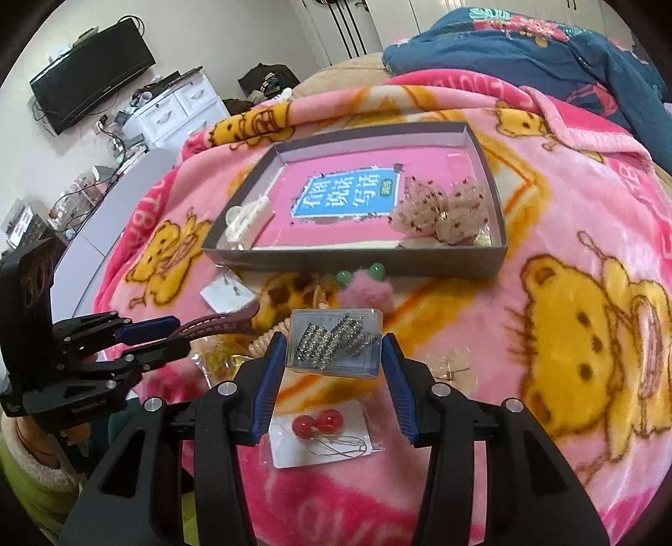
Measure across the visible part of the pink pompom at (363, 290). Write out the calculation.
True span ~ 3.4 cm
Opposite edges: (346, 288), (393, 294)
Apparent span = sqrt((393 - 346)**2 + (294 - 288)**2) = 47 px
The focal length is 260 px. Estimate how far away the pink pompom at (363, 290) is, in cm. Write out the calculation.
Depth = focal length * true span / apparent span = 260 * 3.4 / 47 = 18.8 cm
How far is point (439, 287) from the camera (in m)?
0.197
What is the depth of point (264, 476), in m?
0.146
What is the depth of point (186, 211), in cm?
43.2
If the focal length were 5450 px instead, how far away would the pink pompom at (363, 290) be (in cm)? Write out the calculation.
Depth = focal length * true span / apparent span = 5450 * 3.4 / 47 = 394.3 cm
